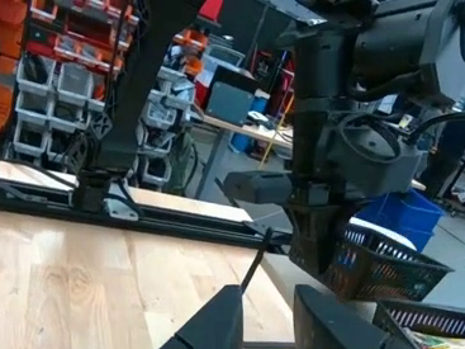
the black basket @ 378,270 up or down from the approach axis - Down
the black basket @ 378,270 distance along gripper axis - 230 millimeters
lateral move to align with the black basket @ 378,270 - Right 123 millimeters
